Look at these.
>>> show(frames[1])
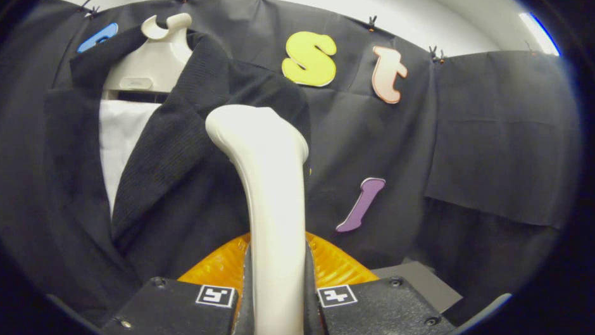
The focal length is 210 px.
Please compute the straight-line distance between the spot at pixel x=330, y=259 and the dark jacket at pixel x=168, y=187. About 15.4 cm.
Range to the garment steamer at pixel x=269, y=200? About 11.4 cm.
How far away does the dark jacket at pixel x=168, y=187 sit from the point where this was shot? About 16.4 cm.
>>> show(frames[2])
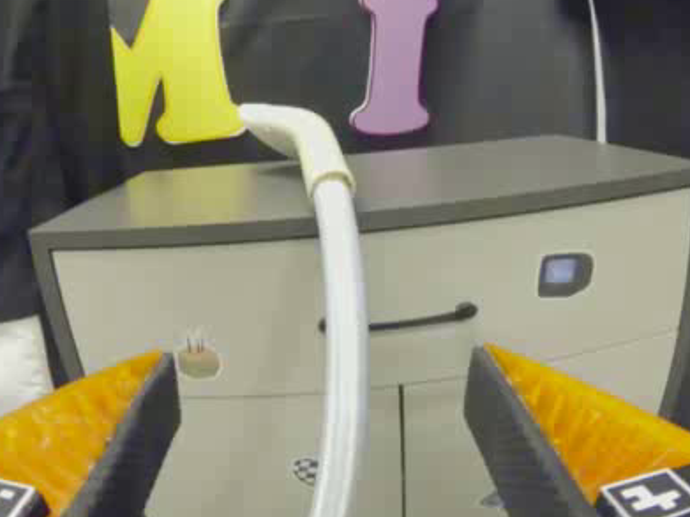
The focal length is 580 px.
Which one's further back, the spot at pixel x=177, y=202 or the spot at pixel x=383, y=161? The spot at pixel x=383, y=161.
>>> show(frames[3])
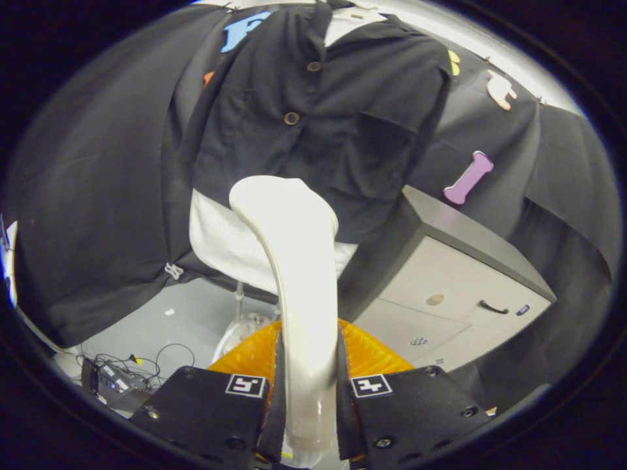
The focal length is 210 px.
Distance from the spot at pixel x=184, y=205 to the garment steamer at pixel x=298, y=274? About 111.6 cm.
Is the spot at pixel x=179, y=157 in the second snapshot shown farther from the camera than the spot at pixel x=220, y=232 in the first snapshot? Yes.
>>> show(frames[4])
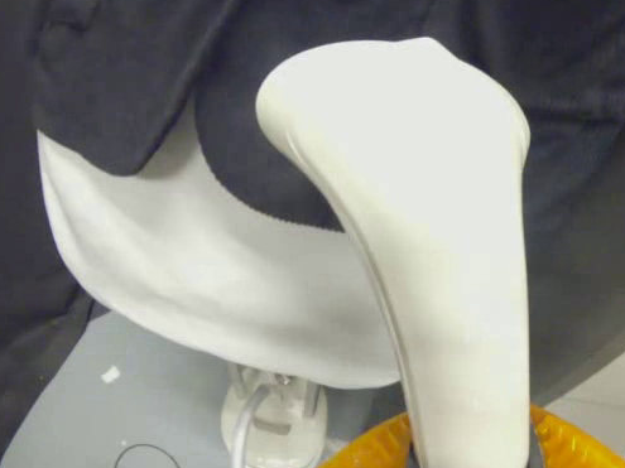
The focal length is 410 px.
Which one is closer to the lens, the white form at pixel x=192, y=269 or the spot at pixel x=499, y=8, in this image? The spot at pixel x=499, y=8.
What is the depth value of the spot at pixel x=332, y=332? About 27.1 cm.
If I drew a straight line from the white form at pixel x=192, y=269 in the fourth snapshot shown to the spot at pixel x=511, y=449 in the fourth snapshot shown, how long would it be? About 22.4 cm.
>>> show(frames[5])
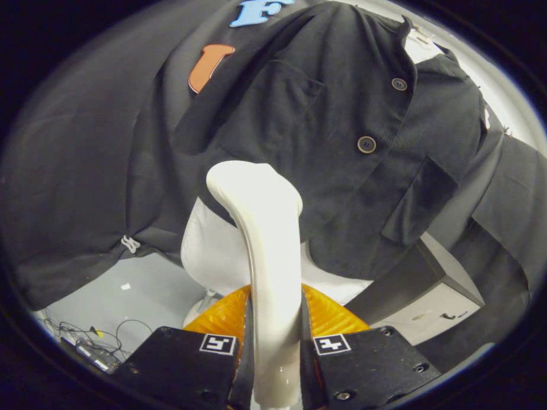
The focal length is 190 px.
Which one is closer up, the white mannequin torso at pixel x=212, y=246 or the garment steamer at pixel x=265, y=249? The garment steamer.
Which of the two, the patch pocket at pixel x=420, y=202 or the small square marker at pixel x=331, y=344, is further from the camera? The patch pocket.
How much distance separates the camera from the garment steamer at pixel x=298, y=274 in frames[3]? About 11.7 cm.
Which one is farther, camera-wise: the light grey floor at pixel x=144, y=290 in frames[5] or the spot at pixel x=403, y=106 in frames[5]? The light grey floor at pixel x=144, y=290 in frames[5].
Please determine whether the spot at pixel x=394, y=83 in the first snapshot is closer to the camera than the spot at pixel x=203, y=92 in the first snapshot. No.
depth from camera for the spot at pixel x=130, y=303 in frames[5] About 74.3 cm.
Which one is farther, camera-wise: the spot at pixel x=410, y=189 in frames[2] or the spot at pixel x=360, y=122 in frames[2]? The spot at pixel x=360, y=122 in frames[2].
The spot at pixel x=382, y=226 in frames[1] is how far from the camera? About 86.9 cm.
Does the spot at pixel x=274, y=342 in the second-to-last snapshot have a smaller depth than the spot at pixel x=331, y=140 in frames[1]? Yes.
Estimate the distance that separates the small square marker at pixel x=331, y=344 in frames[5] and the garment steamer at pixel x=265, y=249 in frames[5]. About 7.5 cm.
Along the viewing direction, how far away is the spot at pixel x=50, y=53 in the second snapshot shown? About 44.2 cm.
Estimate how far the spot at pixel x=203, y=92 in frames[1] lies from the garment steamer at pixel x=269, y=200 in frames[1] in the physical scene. About 14.2 cm.
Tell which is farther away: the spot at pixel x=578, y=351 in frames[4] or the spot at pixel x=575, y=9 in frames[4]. The spot at pixel x=578, y=351 in frames[4].
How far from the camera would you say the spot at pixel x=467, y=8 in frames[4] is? About 13.9 cm.
